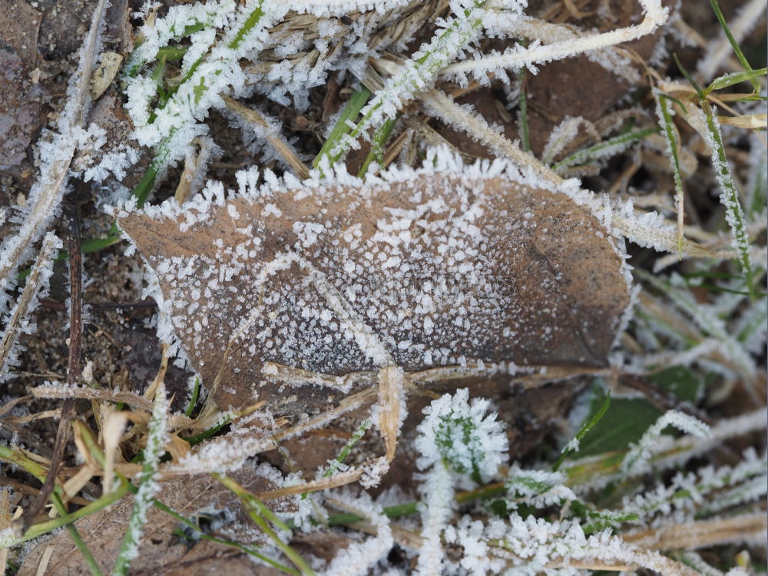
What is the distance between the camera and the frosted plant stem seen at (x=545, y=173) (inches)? 5.2
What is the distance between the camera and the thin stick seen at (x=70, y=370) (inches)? 5.0
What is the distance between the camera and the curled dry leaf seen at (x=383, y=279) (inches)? 4.9
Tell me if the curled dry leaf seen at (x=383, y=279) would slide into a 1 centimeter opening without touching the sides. Nope.
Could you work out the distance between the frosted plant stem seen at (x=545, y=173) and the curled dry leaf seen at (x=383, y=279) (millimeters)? 26
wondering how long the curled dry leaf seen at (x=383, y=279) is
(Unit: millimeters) 59
